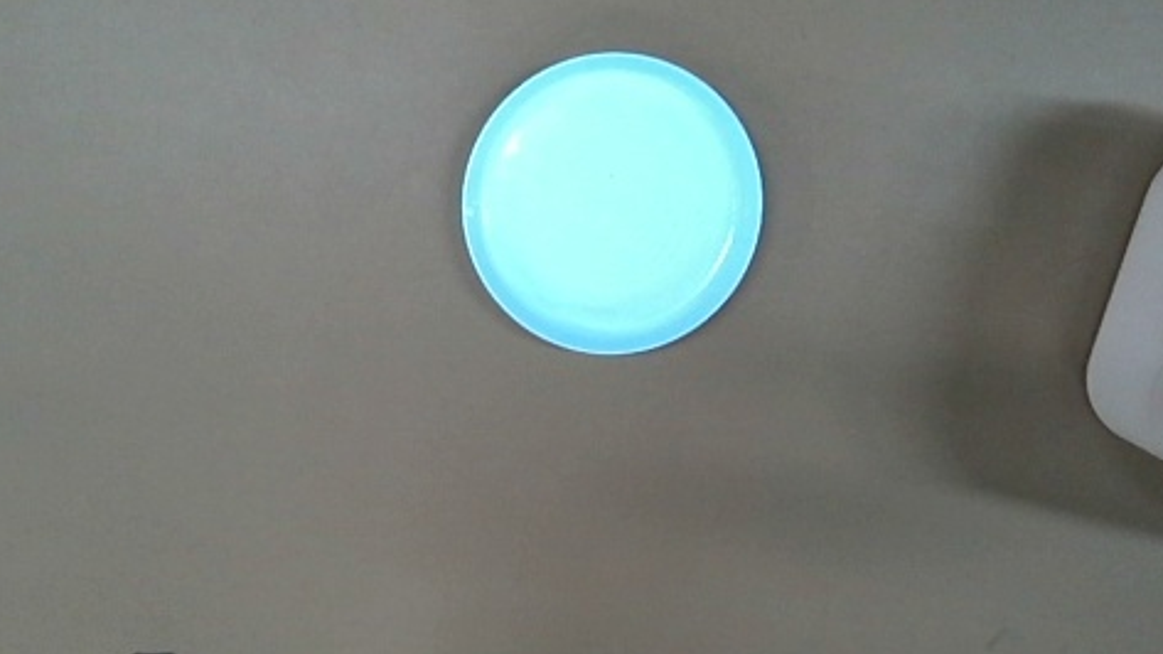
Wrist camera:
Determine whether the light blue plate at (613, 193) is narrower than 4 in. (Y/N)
N
